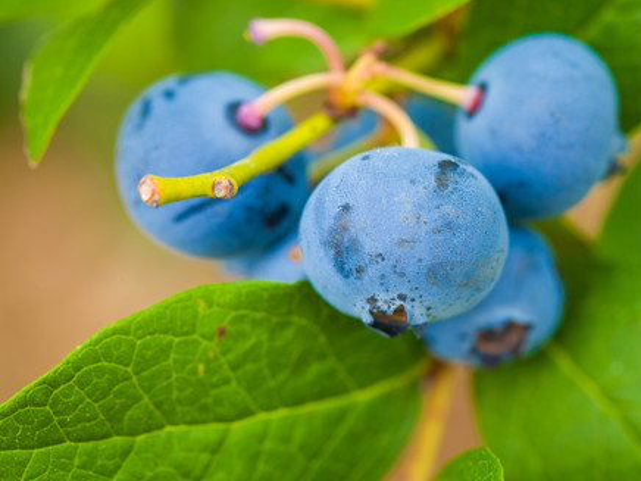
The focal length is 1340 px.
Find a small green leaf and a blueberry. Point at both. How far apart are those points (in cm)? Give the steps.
Small green leaf: at (75, 61), depth ≈ 11.4 cm
Blueberry: at (403, 237), depth ≈ 9.3 cm
Difference across the image ≈ 3.1 cm
Depth difference = 11.4 - 9.3 = 2.1 cm
Total distance = √(difference across the image² + depth difference²) = √(3.1² + 2.1²) = 3.7 cm
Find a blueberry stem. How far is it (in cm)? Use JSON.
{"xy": [237, 169], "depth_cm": 9.2}
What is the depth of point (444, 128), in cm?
13.0
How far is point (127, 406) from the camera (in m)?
0.103
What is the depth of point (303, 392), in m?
0.112
